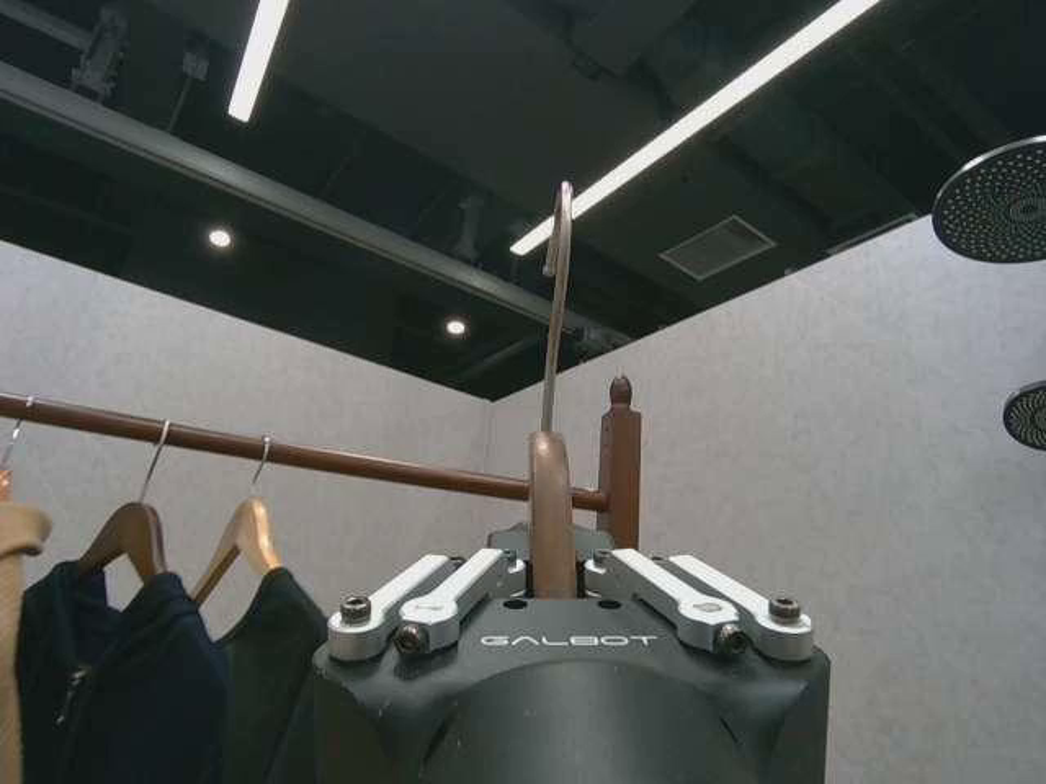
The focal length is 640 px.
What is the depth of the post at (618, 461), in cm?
72.2
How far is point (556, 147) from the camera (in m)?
3.494
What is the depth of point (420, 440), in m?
2.566
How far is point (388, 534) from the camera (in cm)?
238.5
